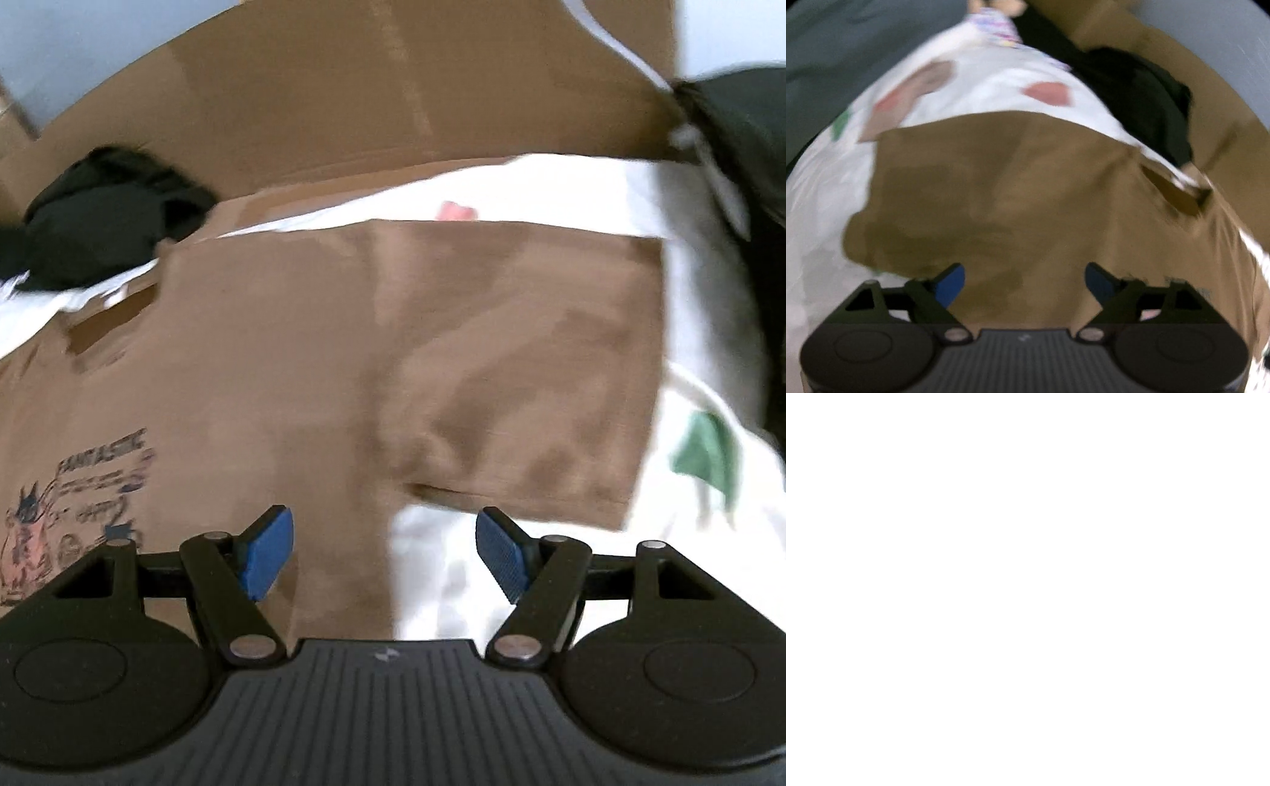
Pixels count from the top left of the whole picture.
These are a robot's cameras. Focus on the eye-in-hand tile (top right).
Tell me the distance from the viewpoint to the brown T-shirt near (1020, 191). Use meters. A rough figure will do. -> 0.24 meters
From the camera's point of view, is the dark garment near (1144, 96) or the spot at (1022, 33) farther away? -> the spot at (1022, 33)
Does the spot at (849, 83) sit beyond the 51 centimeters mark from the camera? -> no
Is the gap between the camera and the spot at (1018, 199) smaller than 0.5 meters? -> yes
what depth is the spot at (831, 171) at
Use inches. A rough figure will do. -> 9 inches
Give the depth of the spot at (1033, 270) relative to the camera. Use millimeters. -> 209 millimeters
